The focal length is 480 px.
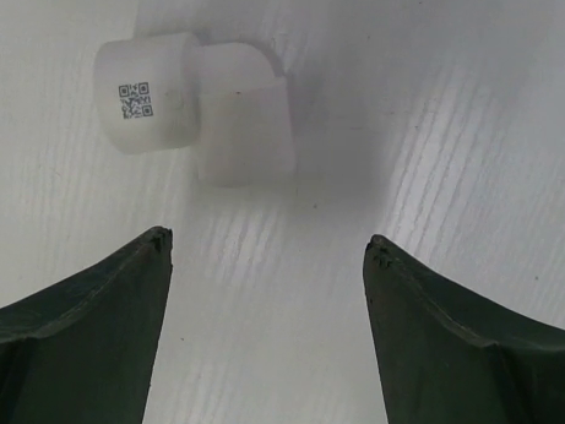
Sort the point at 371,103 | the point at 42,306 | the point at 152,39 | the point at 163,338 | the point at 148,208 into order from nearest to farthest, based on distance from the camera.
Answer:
the point at 42,306
the point at 152,39
the point at 371,103
the point at 148,208
the point at 163,338

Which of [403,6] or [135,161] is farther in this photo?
[135,161]

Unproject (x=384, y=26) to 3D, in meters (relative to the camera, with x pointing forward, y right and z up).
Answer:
(0.160, 0.035, 0.063)

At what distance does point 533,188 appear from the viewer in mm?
176

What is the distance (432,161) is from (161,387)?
0.155m

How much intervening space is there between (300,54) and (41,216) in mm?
125

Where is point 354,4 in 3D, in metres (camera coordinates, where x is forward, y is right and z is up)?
(0.159, 0.024, 0.070)

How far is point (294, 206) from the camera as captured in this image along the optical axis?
7.32 inches

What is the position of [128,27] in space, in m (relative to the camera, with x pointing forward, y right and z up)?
(0.167, -0.056, 0.066)

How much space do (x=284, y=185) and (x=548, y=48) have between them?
4.03 inches

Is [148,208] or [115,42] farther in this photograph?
[148,208]

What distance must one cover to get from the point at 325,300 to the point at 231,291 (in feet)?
0.128

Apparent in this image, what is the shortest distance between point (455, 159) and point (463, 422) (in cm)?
11.8

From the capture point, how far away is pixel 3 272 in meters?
0.208

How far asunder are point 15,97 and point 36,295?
119mm

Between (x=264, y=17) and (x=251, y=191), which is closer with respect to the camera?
(x=264, y=17)

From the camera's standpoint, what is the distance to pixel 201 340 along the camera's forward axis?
0.693ft

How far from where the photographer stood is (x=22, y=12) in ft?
0.553

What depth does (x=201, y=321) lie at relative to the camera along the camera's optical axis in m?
0.208

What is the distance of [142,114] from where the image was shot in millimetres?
142

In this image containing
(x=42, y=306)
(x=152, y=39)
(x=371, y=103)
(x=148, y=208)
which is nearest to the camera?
(x=42, y=306)

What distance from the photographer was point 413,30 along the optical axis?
160mm

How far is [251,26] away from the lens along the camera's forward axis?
16.4 cm
